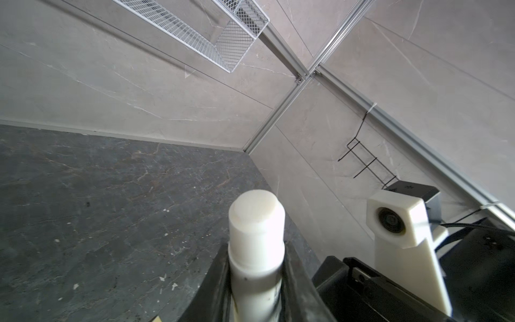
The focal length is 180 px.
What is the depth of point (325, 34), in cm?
67.5
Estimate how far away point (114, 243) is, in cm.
30.2
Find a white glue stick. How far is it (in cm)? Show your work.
Position in the image: (256, 211)
Edges: (228, 255), (283, 256)
Apparent size = sqrt((283 - 228)**2 + (256 - 255)**2) = 55 px
Actual size ~ 2.3 cm
Depth = focal length * actual size / apparent size = 180 * 2.3 / 55 = 7.5 cm
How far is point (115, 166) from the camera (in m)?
0.394
